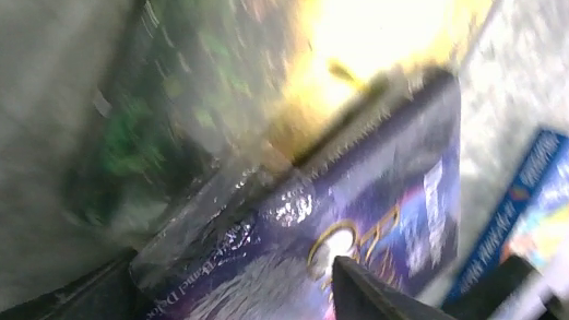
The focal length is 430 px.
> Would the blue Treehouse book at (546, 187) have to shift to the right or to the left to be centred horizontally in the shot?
left
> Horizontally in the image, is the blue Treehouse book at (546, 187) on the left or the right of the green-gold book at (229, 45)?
right
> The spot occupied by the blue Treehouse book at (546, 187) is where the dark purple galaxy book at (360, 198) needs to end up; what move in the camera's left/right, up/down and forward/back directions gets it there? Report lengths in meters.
right: 0.195 meters, then up: 0.014 meters, then forward: 0.182 meters
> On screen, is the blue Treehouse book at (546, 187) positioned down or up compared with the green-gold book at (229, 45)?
down
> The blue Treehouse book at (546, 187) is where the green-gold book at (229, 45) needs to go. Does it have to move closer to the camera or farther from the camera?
farther
